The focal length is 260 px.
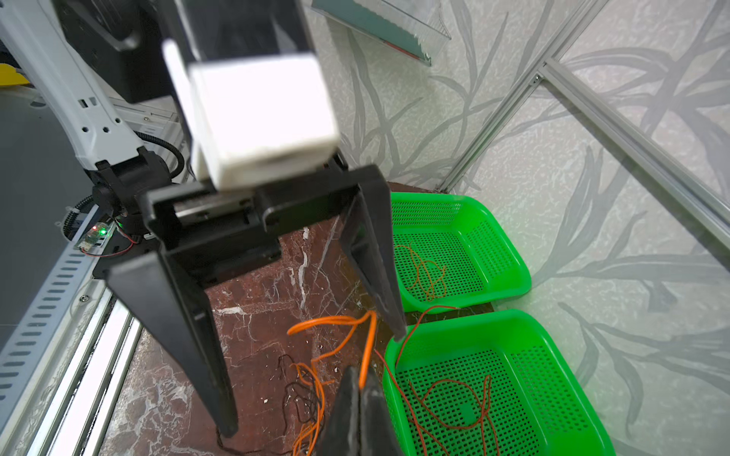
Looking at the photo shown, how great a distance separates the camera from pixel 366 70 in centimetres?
60.6

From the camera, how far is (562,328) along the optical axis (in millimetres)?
531

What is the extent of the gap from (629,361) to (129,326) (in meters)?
0.80

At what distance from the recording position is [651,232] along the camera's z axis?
1.403ft

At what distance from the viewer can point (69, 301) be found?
14.16 inches

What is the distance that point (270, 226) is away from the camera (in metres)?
0.14

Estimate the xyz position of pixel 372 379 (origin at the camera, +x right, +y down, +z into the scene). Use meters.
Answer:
(0.006, 0.046, 0.085)

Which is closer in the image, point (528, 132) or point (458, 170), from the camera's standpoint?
point (528, 132)

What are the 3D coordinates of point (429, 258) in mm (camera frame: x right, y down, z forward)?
(185, 68, 649)

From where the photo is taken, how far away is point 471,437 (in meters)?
0.44

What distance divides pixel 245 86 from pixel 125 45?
0.15m

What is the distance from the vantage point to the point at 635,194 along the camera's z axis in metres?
0.45

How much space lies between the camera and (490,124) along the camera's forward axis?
0.73m

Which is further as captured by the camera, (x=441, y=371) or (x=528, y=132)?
(x=528, y=132)

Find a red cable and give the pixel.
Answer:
[482, 406]

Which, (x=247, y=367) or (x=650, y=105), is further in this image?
(x=650, y=105)

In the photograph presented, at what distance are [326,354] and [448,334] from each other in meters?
0.22

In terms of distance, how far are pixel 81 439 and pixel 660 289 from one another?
32.53 inches
